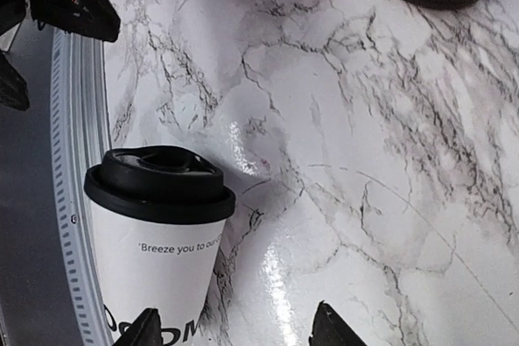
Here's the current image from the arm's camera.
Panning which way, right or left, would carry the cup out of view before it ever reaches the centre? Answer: Right
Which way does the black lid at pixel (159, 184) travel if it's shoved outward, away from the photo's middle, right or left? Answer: Left
